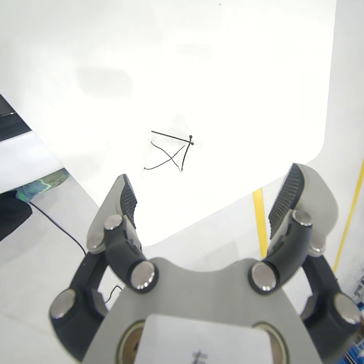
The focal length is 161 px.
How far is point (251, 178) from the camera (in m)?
0.43
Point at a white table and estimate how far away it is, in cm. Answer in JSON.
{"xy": [213, 56], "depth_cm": 28.0}
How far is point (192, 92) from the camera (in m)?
0.29
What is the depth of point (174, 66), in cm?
26.6
